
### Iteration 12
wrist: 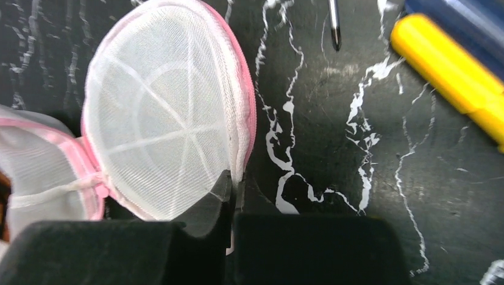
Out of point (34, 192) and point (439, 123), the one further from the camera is point (34, 192).
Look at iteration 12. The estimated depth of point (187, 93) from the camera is 16.6 cm.

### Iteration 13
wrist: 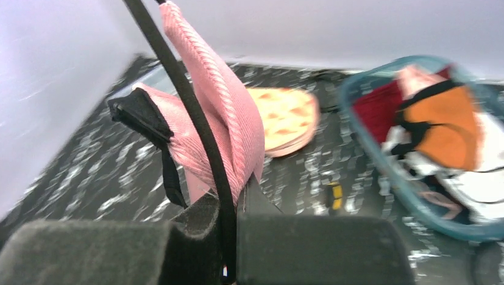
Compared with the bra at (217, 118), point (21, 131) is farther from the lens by 52.1 cm.
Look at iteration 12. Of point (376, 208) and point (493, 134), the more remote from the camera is point (376, 208).
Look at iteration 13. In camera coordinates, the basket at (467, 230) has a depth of 35.9 cm.
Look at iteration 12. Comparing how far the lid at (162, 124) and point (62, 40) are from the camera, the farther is point (62, 40).
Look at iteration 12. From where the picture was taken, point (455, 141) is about 13.9 cm away.
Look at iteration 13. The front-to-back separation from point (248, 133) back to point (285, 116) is 49.6 cm.
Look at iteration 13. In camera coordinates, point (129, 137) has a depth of 69.4 cm.
